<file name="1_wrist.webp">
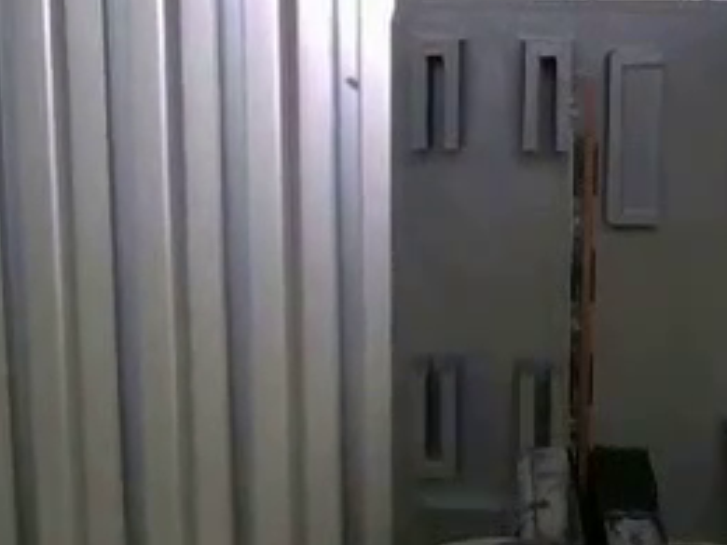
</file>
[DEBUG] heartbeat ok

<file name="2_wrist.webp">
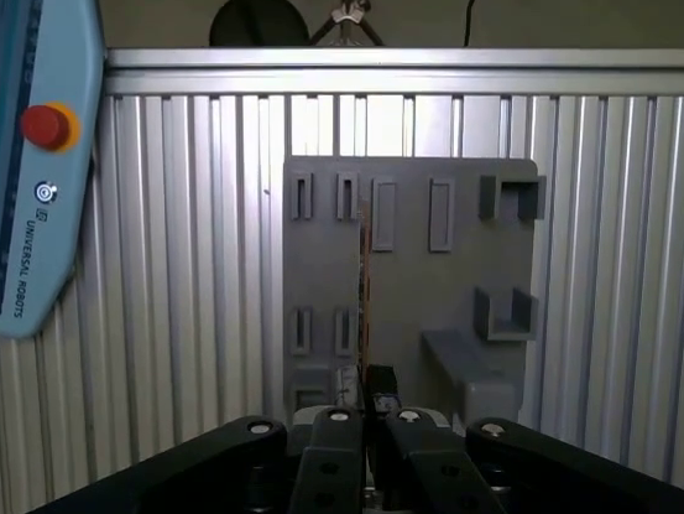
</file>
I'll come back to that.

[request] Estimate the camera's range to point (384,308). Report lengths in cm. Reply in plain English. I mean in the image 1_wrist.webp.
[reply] The camera is 39.3 centimeters from point (384,308).
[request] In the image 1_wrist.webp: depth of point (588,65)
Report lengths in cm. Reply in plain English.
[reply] Roughly 35.8 centimeters from the viewpoint.
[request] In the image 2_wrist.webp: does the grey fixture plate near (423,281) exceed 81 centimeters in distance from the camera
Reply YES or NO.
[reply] NO
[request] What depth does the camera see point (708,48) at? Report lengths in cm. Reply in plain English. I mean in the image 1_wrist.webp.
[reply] Close to 35.3 centimeters.
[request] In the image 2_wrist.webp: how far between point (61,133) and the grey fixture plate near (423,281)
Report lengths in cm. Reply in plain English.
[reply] About 29.9 centimeters.
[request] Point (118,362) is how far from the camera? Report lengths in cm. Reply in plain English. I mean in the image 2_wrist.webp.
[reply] It's about 41.8 centimeters away.
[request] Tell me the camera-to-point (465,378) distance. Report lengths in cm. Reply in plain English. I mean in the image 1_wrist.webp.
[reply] About 38.6 centimeters from the camera.
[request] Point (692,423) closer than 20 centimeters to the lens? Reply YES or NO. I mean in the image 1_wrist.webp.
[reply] NO
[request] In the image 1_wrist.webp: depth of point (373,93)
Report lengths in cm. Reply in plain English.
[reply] That's 38.0 centimeters.
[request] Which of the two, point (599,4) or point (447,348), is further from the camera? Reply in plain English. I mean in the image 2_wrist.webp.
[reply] I think point (599,4).
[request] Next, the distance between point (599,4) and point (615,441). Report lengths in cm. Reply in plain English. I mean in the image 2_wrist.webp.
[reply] roughly 122.6 centimeters
